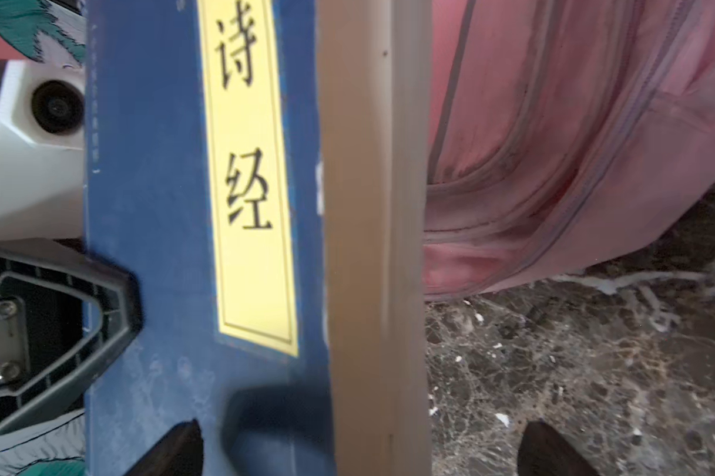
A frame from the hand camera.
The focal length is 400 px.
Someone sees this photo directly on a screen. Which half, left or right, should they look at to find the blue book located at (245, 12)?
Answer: Left
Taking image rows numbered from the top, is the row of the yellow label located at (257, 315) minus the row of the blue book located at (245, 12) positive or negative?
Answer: Positive
